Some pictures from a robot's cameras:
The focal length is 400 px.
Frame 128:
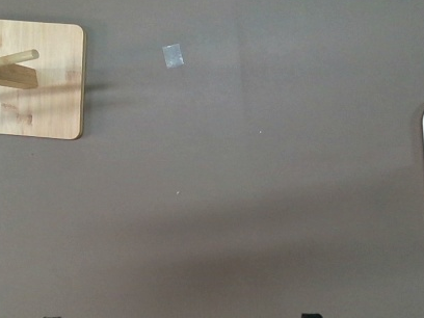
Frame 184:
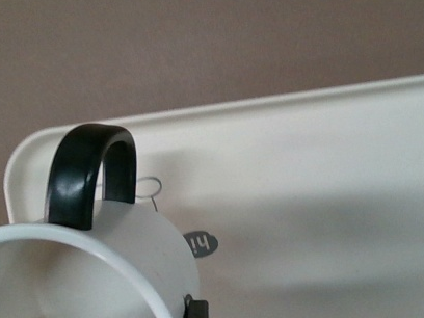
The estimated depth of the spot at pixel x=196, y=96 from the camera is 23.8 centimeters.
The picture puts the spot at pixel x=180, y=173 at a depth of 23.8 centimeters.
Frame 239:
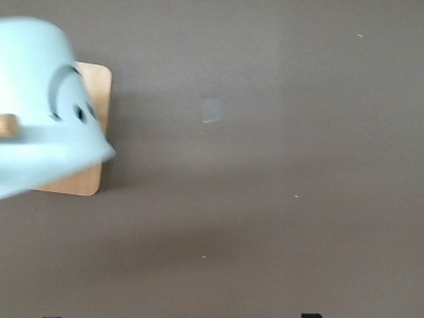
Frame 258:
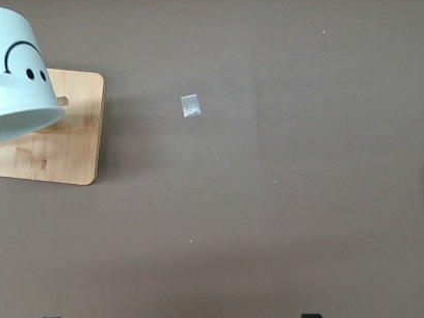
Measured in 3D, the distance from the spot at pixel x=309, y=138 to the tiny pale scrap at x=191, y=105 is 17.3 centimeters.
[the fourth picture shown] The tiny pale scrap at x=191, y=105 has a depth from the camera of 57.7 centimeters.
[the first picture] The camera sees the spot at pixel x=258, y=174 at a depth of 57.3 centimeters.
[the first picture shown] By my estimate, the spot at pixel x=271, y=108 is 56.5 centimeters from the camera.
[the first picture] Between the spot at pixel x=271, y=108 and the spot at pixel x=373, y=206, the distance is 20.0 centimeters.
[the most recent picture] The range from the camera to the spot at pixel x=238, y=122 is 57.6 centimeters.
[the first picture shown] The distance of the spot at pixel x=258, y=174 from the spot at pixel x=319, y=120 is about 11.4 centimeters.
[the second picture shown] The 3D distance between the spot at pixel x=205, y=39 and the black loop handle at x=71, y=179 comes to 13.8 centimeters.
